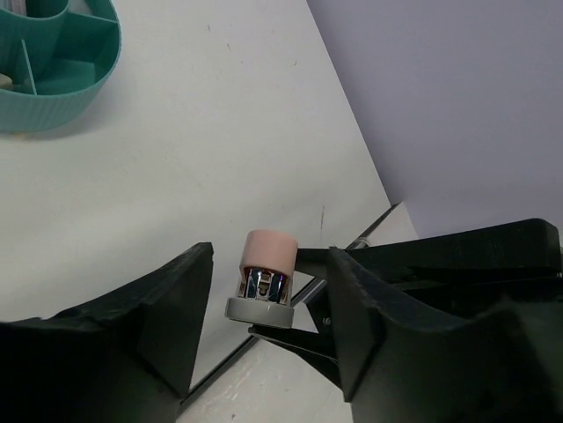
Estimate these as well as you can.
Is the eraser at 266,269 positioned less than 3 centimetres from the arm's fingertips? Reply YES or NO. YES
